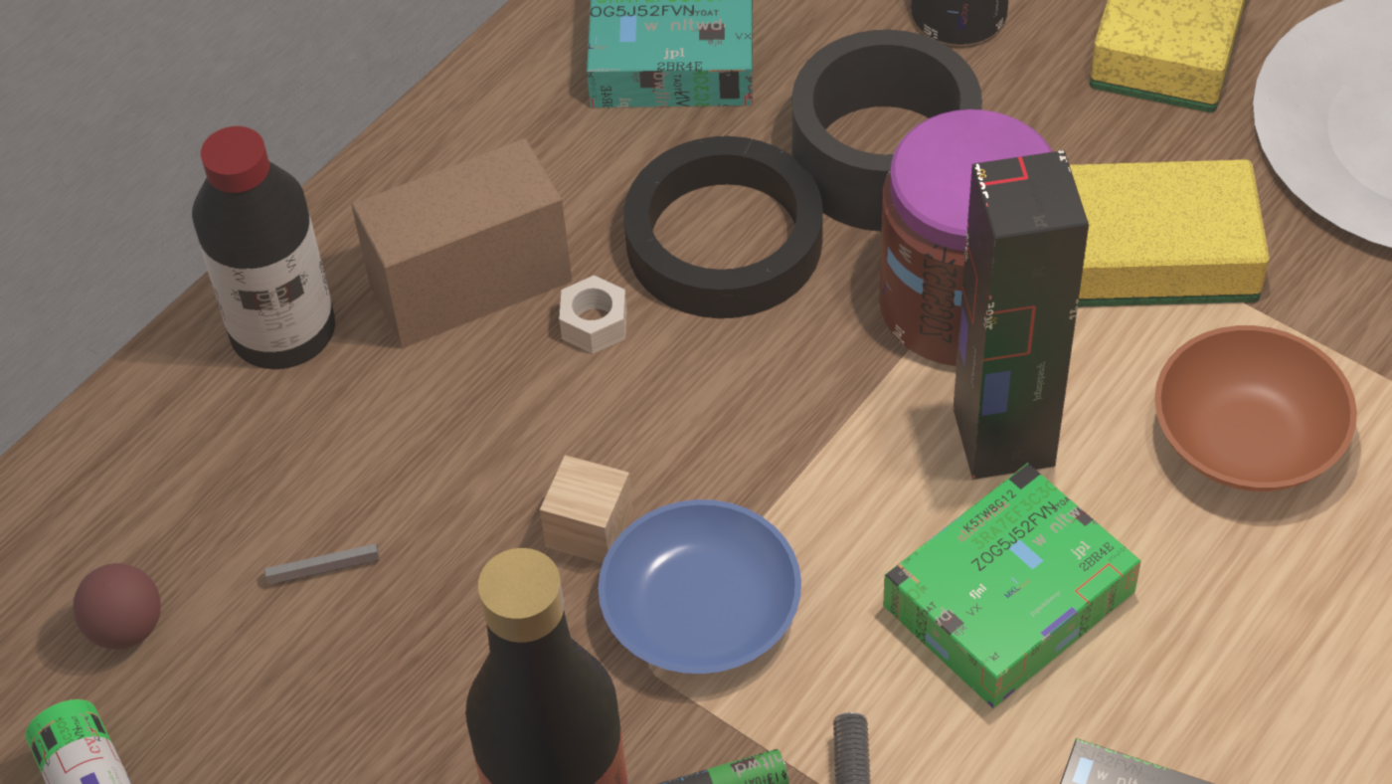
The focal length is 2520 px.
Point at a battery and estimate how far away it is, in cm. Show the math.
Location: (74, 746)
Edges: (40, 768), (108, 736)
Size in the image = sqrt((108 - 40)^2 + (768 - 736)^2) = 75 px
Physical size ≈ 3.2 cm
Depth = focal length * physical size / size in the image = 2520 * 3.2 / 75 = 107.5 cm
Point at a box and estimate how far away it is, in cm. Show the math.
Location: (1010, 584)
Edges: (929, 649), (1090, 517)
Size in the image = sqrt((1090 - 929)^2 + (649 - 517)^2) = 208 px
Physical size ≈ 9.7 cm
Depth = focal length * physical size / size in the image = 2520 * 9.7 / 208 = 117.5 cm
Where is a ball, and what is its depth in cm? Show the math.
Location: (116, 606)
Edges: (86, 637), (147, 575)
Size in the image = sqrt((147 - 86)^2 + (637 - 575)^2) = 87 px
Physical size ≈ 3.9 cm
Depth = focal length * physical size / size in the image = 2520 * 3.9 / 87 = 113.0 cm
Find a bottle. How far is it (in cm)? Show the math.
Location: (539, 686)
Edges: (475, 678), (599, 662)
Size in the image = sqrt((599 - 475)^2 + (678 - 662)^2) = 125 px
Physical size ≈ 4.8 cm
Depth = focal length * physical size / size in the image = 2520 * 4.8 / 125 = 96.8 cm
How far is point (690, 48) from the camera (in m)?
1.347
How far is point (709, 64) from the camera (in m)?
1.340
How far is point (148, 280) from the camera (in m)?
2.494
